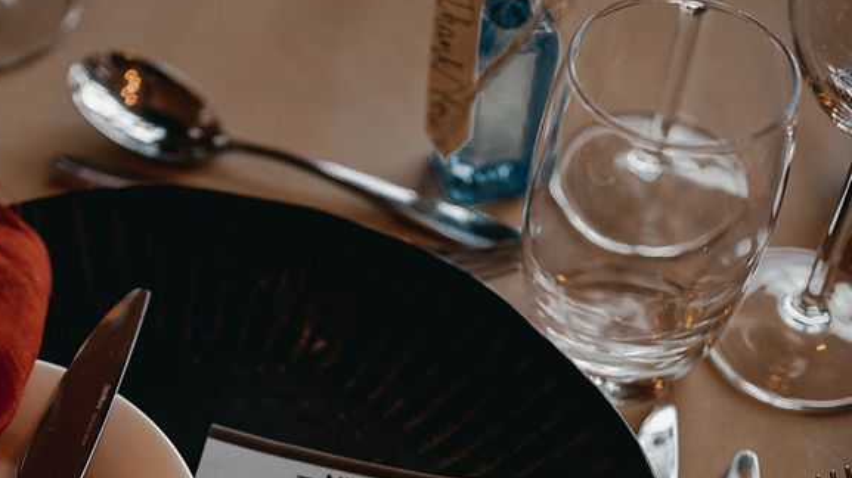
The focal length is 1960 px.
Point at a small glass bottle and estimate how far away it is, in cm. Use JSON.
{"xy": [514, 74], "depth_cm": 66.5}
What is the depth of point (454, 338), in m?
0.605
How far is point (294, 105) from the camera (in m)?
0.740
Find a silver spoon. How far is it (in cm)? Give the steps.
Position in the image: (201, 134)
Edges: (68, 77), (516, 241)
Span in the image = √((516 − 68)² + (241 − 77)²) = 477 px
Actual span ≈ 17.4 cm
Depth = focal length × actual span / span in the image = 1960 × 17.4 / 477 = 71.5 cm
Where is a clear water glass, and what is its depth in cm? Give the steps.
Position in the image: (656, 188)
Edges: (603, 388), (703, 2)
Span in the image = √((703 − 603)² + (388 − 2)²) = 399 px
Actual span ≈ 13.1 cm
Depth = focal length × actual span / span in the image = 1960 × 13.1 / 399 = 64.4 cm
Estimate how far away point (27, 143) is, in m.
0.726
